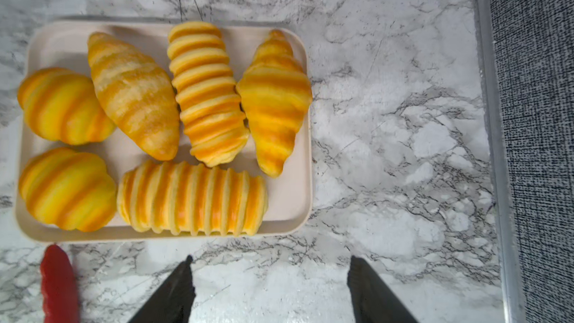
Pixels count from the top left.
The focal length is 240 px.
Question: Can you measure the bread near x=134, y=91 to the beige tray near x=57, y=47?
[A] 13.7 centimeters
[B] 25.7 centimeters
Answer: A

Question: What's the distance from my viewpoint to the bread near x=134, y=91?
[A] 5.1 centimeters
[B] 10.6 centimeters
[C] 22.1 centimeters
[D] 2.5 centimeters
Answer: C

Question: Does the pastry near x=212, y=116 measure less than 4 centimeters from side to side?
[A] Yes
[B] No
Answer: B

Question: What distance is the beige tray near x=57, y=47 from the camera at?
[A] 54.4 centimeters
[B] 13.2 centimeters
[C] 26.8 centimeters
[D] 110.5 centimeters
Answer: C

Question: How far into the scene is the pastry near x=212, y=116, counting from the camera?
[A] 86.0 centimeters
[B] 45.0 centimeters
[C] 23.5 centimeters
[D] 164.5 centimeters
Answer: C

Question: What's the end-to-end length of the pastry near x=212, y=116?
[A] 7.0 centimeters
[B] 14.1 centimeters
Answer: B

